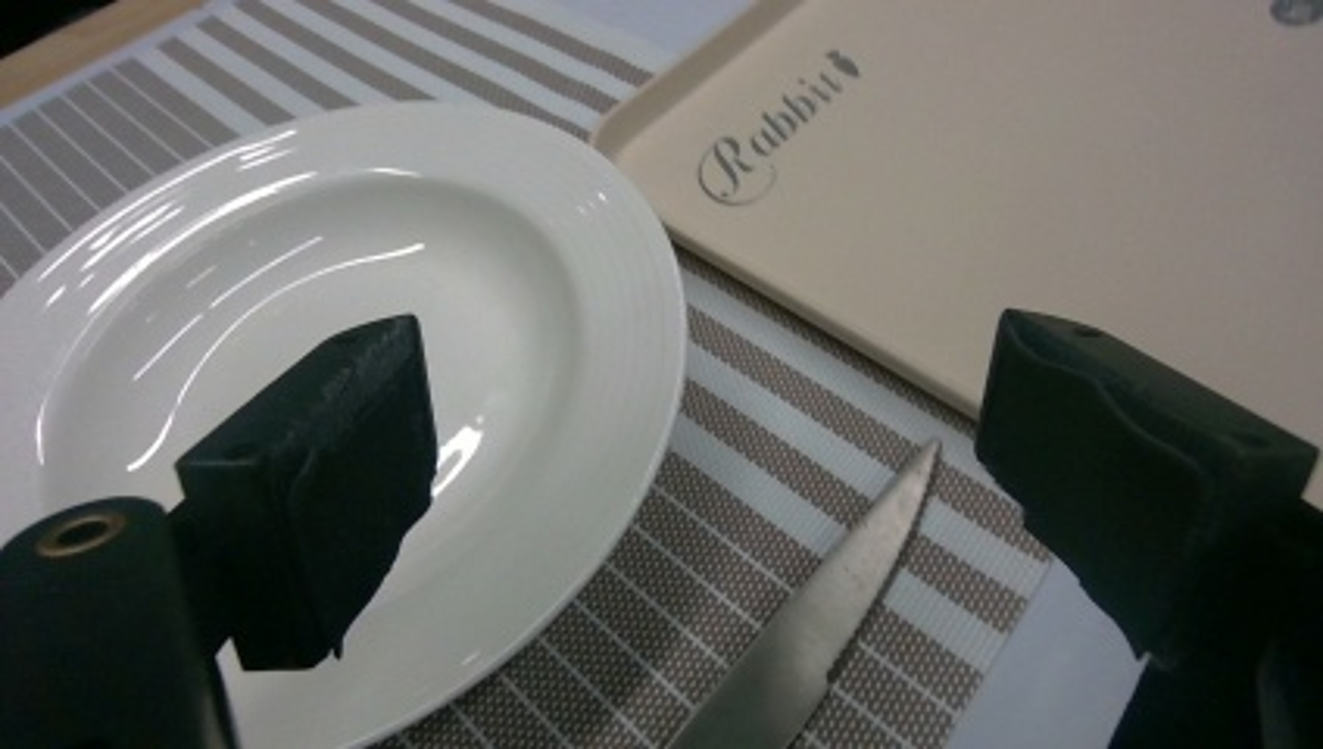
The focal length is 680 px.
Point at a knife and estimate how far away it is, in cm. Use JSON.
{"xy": [759, 706], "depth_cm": 16.2}
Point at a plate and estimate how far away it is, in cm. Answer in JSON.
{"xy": [438, 210], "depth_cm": 23.6}
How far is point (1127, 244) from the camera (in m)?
0.228
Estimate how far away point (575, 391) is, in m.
0.189
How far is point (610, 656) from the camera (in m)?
0.172
